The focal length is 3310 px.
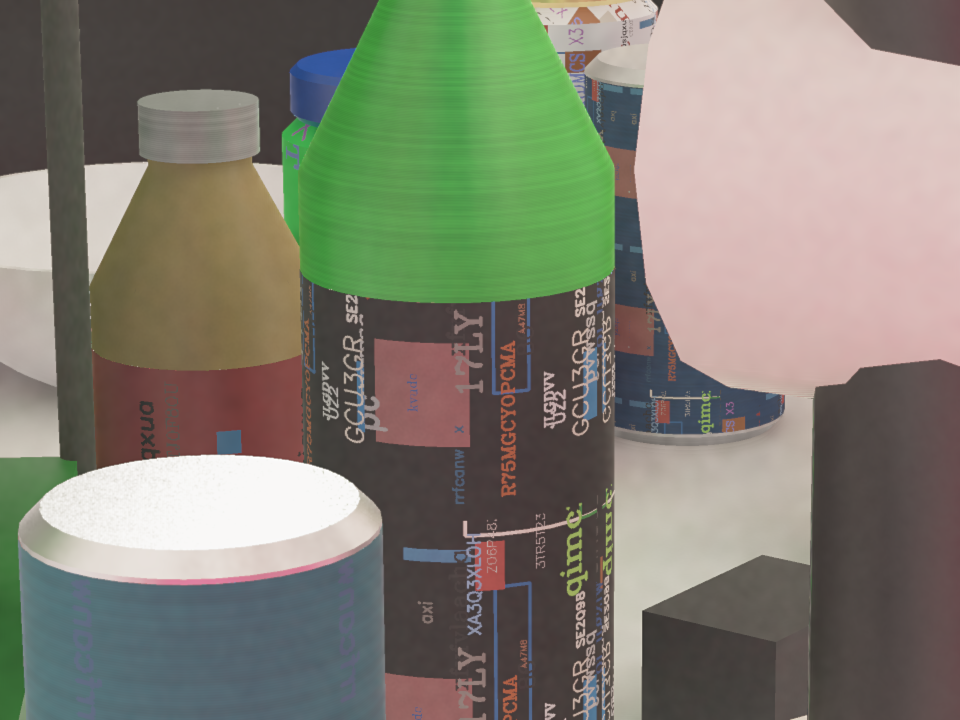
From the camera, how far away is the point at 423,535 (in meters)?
0.715

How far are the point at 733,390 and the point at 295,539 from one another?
0.496 metres

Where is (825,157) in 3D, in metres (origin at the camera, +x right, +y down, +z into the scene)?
(0.064, -0.037, 0.611)

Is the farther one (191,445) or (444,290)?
(191,445)

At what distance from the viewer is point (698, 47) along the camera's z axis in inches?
24.56

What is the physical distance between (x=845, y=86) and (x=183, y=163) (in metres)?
0.246

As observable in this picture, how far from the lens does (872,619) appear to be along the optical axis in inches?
25.32

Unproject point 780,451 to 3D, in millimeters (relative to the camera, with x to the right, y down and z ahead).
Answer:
(96, 29, 1061)

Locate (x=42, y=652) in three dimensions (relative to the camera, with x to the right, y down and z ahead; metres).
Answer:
(-0.078, 0.052, 0.589)

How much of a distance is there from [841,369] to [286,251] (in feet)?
0.727

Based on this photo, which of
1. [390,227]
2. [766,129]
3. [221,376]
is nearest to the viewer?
[766,129]

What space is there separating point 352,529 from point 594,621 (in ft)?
0.517

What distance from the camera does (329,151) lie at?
71.2cm

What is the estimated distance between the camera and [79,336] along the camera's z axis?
98.7cm

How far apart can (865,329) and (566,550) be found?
12.5cm

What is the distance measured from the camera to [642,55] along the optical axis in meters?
1.067

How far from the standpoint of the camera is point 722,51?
621 mm

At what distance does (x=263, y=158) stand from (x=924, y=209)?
0.862 m

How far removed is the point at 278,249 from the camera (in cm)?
81.9

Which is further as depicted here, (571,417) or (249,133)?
(249,133)

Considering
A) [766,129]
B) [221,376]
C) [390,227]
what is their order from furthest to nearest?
[221,376]
[390,227]
[766,129]

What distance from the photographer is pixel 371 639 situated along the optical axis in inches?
23.48
